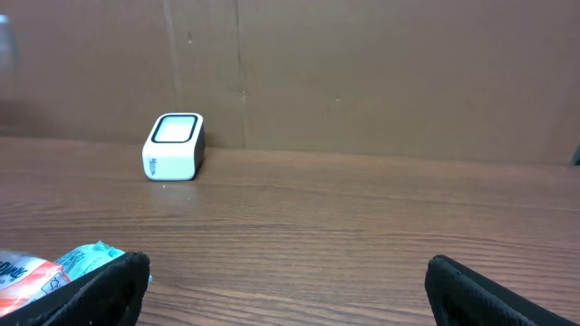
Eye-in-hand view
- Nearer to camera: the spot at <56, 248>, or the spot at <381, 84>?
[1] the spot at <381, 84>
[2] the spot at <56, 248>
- 2
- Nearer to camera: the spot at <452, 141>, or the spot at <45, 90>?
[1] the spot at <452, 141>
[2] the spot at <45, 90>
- 1
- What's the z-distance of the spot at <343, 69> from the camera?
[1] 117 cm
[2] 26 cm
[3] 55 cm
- 3
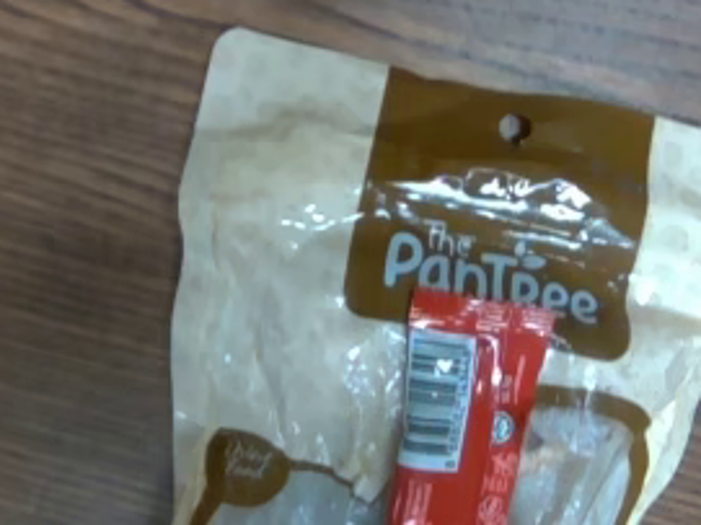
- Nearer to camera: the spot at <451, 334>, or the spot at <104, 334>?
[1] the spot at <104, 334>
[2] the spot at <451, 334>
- 2
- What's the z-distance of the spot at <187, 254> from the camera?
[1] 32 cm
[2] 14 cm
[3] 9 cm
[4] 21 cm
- 4
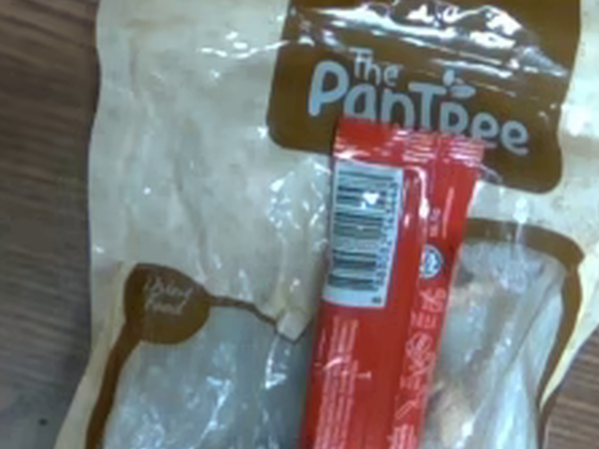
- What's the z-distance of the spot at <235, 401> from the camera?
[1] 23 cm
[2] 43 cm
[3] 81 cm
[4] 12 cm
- 1
